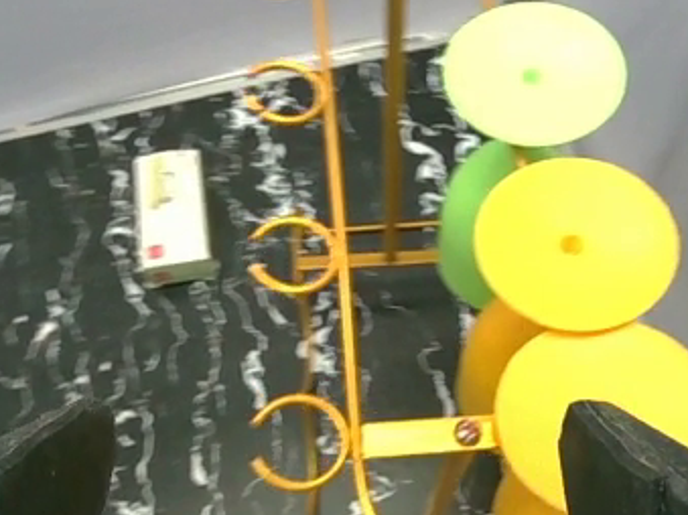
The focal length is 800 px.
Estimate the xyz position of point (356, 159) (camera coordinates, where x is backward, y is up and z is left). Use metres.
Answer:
(-0.735, 0.088, -0.012)

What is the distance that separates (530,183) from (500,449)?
0.106m

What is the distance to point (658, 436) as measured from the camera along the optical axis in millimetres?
115

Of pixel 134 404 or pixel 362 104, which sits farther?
pixel 362 104

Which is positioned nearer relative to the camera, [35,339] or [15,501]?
[15,501]

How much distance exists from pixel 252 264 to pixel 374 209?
0.382ft

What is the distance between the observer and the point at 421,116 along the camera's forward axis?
753mm

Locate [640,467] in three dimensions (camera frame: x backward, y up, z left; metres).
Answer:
(-0.103, -0.028, -0.040)

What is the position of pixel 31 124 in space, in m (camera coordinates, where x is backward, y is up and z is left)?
(-0.781, 0.125, 0.296)

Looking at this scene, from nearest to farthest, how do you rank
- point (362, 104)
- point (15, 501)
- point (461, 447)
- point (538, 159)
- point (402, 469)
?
1. point (15, 501)
2. point (461, 447)
3. point (538, 159)
4. point (402, 469)
5. point (362, 104)

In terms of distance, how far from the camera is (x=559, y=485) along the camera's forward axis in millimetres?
252

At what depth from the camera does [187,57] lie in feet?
2.562

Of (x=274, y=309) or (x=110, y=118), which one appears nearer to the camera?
(x=274, y=309)

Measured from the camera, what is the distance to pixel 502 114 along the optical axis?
0.330 m

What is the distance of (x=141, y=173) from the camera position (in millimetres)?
700

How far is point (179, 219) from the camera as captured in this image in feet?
2.214

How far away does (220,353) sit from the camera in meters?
0.651

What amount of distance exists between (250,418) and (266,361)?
4.9 cm

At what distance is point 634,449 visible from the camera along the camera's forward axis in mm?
110

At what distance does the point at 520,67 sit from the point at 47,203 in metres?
0.522

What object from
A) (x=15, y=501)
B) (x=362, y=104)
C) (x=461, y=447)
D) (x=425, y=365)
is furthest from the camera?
(x=362, y=104)

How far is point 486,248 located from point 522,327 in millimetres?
55

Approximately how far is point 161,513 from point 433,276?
0.942ft
